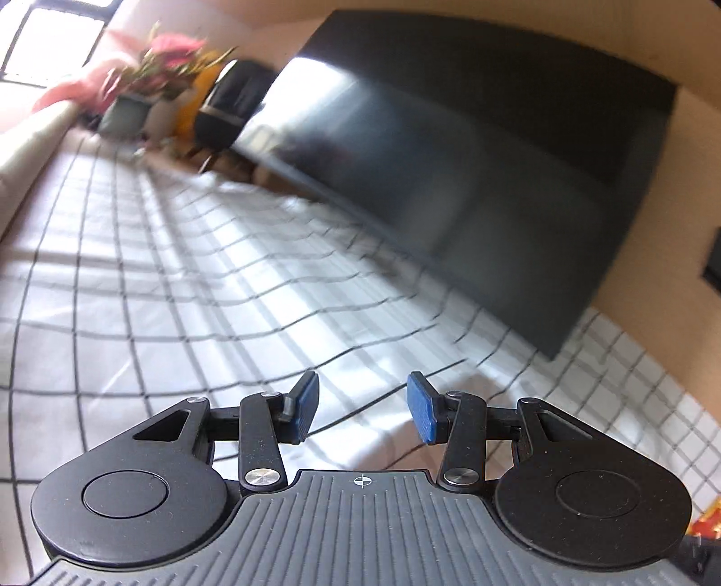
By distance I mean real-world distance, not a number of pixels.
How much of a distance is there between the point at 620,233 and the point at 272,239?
15.06 inches

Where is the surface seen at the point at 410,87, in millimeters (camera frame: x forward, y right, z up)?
(436, 74, 316)

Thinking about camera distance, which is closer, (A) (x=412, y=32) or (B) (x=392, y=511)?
(B) (x=392, y=511)

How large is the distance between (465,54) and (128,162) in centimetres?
59.5

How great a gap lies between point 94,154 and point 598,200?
744mm

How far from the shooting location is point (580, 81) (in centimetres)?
29.4

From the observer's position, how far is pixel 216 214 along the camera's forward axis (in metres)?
0.398

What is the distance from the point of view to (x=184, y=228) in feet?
1.167

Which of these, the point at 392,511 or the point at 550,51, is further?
the point at 550,51

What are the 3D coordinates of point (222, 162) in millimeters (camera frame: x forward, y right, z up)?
(731, -339, 327)

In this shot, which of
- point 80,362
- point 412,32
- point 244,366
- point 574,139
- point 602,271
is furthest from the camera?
point 412,32

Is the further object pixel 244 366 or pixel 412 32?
pixel 412 32

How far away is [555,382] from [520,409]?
34.3 centimetres

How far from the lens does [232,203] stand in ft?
1.421

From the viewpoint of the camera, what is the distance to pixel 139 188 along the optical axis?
393 mm

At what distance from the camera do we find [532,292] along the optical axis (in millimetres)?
318

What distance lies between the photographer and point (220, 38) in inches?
41.15

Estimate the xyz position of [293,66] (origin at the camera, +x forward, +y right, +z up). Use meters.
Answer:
(0.609, -0.150, 0.508)

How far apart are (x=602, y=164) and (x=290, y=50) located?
0.908 m

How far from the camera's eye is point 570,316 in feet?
0.951

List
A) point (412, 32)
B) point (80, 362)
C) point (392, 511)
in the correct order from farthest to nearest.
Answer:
point (412, 32)
point (80, 362)
point (392, 511)

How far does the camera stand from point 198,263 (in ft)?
0.995

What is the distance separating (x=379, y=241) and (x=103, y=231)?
0.374m
